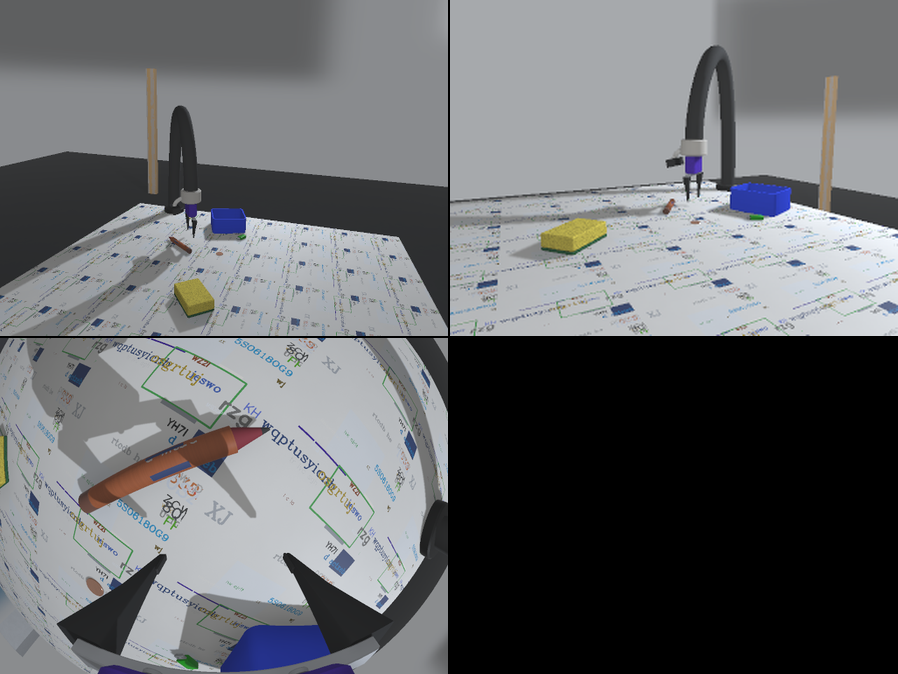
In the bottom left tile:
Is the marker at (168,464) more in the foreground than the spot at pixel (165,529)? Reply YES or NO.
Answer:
YES
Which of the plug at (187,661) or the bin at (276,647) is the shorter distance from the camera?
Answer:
The bin
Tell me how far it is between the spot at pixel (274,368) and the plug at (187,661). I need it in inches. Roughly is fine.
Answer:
12 inches
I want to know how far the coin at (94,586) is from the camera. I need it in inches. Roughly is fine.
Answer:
5 inches
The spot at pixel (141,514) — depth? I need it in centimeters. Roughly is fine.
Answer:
12 centimeters
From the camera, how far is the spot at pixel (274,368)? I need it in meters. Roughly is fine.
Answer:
0.09 meters
